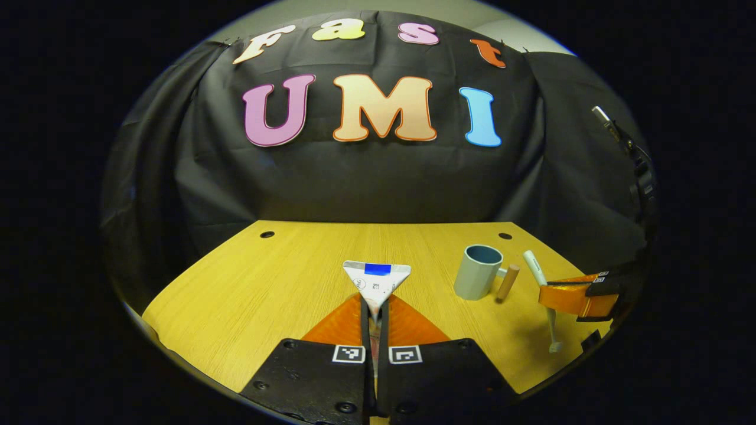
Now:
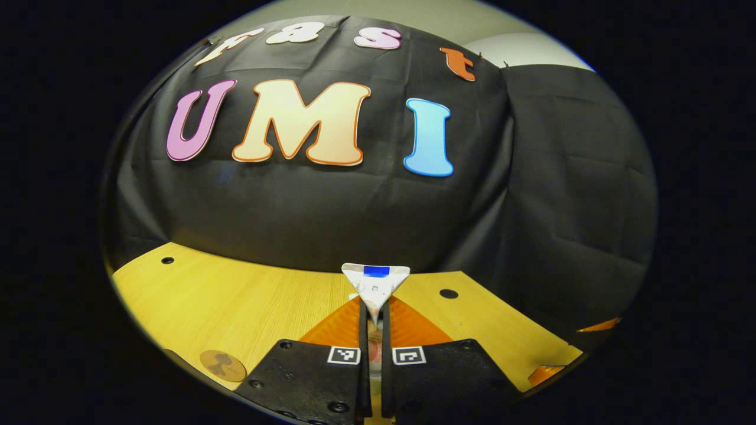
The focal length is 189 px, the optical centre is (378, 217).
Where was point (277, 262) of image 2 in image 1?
[377, 218]
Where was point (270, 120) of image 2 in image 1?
[361, 108]
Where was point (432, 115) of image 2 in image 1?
[480, 100]
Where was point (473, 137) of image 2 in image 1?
[513, 116]
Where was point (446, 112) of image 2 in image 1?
[490, 97]
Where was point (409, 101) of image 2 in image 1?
[461, 90]
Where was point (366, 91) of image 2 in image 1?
[428, 83]
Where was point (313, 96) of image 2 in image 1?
[388, 88]
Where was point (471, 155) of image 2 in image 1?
[513, 129]
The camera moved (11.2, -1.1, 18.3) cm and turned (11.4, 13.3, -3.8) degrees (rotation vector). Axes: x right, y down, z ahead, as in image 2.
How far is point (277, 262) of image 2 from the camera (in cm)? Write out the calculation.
In image 1: (377, 218)
Lens distortion: too large to triangulate
Depth by eye ≈ 45.0 cm
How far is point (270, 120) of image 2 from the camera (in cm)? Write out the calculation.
In image 1: (361, 108)
Lens distortion: too large to triangulate
Depth by eye ≈ 37.3 cm
